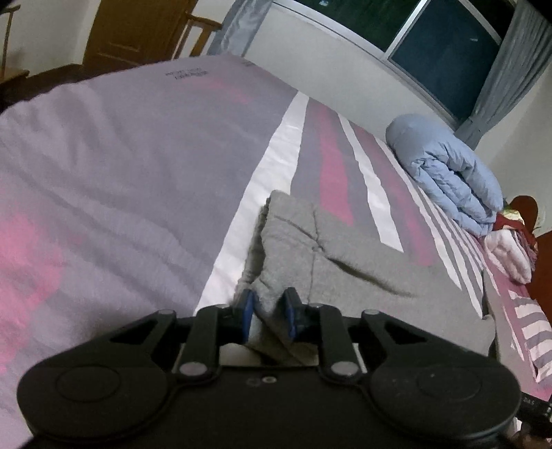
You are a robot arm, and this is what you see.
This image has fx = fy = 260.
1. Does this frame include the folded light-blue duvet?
yes
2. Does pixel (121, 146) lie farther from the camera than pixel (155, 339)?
yes
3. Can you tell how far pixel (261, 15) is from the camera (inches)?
42.5 inches
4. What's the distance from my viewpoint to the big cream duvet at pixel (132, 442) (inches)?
No big cream duvet in view, so I can't say.
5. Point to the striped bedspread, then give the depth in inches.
(104, 173), 7.3 inches
